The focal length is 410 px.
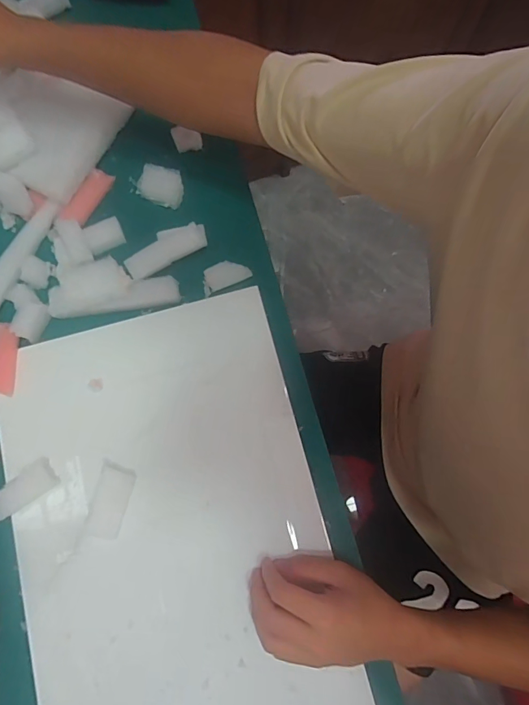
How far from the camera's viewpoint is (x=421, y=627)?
35.3cm

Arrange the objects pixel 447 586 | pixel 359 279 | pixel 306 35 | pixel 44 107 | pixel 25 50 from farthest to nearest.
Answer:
pixel 359 279 → pixel 306 35 → pixel 447 586 → pixel 44 107 → pixel 25 50

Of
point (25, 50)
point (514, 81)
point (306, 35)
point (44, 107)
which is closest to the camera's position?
point (514, 81)

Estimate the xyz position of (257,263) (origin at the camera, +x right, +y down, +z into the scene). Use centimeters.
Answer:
(-0.8, -9.9, 45.3)

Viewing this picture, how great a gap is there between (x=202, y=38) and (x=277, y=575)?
0.472 m

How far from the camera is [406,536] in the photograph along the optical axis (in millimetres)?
548

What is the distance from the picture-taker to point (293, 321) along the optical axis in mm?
1218

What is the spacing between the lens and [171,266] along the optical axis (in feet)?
1.473

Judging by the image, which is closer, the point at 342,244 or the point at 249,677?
the point at 249,677

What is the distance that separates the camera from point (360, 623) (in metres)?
0.337

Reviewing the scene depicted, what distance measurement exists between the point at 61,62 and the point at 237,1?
26.27 inches

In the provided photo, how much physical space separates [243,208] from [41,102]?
0.841ft

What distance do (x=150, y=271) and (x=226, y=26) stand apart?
2.580ft

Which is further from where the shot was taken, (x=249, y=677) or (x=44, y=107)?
(x=44, y=107)

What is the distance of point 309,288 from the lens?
1.247 metres

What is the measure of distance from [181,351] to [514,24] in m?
1.179

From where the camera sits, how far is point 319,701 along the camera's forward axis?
374 millimetres

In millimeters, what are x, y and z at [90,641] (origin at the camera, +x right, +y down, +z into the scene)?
(-164, 274, 387)

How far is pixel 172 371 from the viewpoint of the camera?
0.439 m

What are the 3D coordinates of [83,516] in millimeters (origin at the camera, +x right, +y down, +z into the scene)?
(-177, 160, 398)

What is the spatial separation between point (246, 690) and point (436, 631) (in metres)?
0.180

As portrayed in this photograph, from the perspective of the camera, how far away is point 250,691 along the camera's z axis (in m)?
0.375
